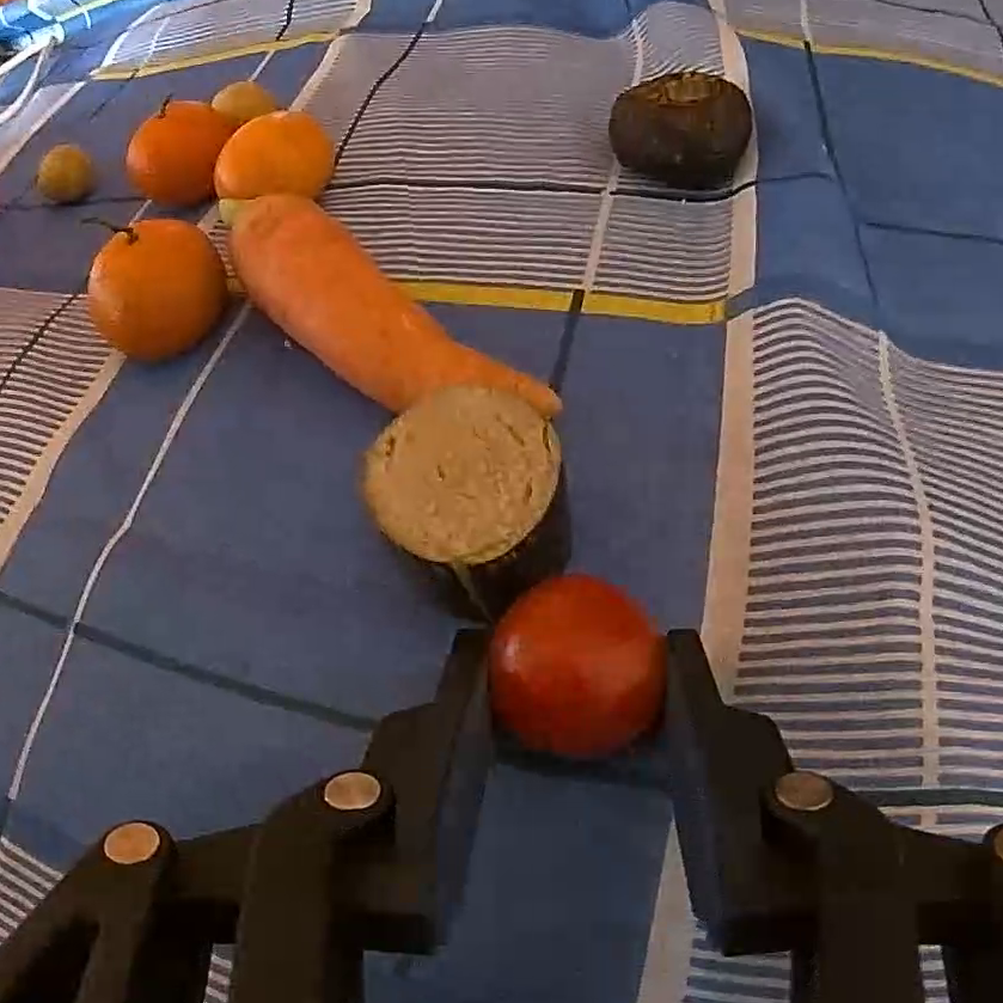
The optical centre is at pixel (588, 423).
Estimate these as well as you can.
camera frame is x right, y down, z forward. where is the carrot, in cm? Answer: -4.7, -3.1, 15.7
